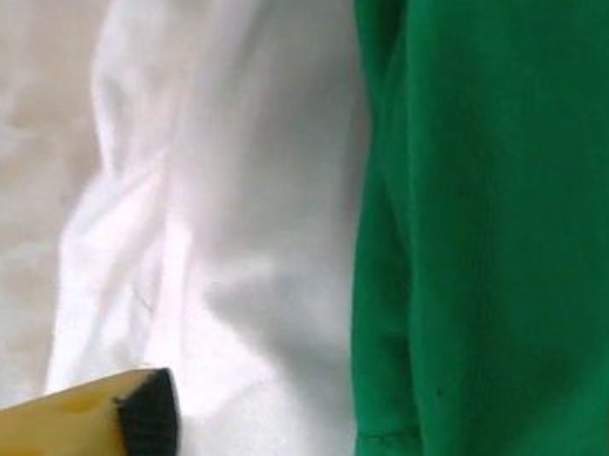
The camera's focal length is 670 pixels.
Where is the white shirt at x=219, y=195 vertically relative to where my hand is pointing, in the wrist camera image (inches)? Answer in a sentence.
The vertical component of the white shirt at x=219, y=195's offset from the gripper axis, in the wrist image, is 0.3 inches up.

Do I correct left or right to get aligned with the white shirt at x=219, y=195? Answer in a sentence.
For alignment with the white shirt at x=219, y=195, the direction of travel is left.

